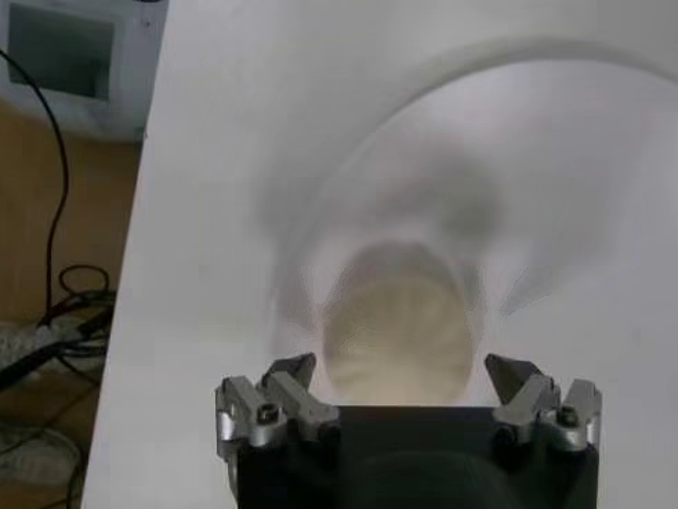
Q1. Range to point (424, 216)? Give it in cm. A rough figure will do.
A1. 25

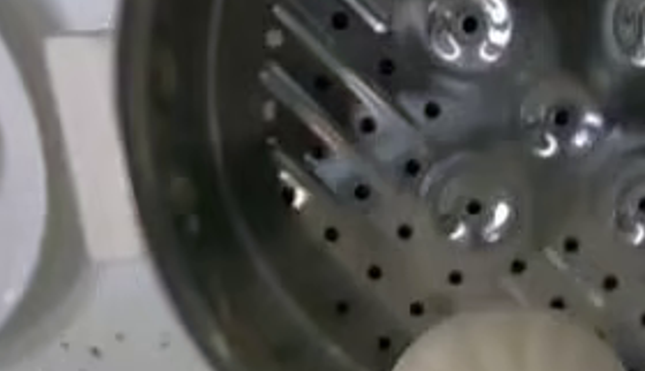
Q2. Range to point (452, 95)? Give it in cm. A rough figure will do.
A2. 31

